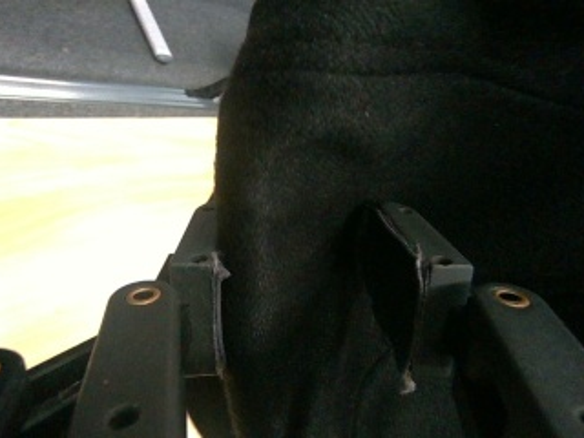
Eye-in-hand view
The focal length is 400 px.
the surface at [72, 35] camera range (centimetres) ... 127
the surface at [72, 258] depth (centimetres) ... 33
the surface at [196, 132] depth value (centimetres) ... 51
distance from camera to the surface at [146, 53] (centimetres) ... 146
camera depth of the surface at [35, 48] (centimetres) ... 115
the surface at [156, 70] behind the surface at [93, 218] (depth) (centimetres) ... 108
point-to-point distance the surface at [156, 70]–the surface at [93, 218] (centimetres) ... 125
